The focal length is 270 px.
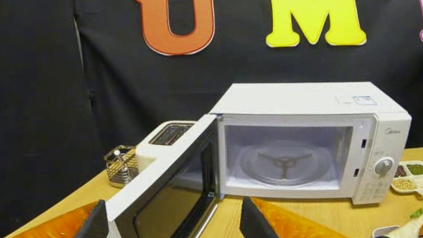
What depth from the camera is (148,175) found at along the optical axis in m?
0.31

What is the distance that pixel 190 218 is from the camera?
44.4 cm

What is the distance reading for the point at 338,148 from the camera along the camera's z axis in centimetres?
56.2

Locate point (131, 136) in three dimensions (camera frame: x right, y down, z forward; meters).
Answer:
(-0.309, 0.085, 0.992)

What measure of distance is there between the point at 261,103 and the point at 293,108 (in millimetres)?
76

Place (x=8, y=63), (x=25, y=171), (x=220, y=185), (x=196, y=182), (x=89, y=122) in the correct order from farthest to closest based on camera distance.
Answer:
(x=89, y=122)
(x=25, y=171)
(x=8, y=63)
(x=220, y=185)
(x=196, y=182)

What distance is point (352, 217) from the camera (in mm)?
467

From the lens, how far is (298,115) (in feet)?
1.50

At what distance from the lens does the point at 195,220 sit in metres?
0.45

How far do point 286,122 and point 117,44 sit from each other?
677mm

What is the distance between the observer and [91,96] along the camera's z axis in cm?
93.1

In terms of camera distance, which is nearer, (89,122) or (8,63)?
(8,63)

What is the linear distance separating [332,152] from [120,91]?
2.458ft

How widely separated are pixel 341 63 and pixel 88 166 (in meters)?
1.03

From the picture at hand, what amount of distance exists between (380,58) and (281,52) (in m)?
0.34

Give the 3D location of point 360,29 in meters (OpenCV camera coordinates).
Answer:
(0.491, -0.306, 0.710)

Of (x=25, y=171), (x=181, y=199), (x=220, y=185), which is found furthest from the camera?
(x=25, y=171)

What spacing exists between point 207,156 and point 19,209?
32.86 inches

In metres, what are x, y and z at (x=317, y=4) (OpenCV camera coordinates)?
(0.348, -0.398, 0.716)

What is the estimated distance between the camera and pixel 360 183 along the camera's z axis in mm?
473

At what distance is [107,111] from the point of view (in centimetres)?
96.4

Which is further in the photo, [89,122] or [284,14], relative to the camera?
[89,122]
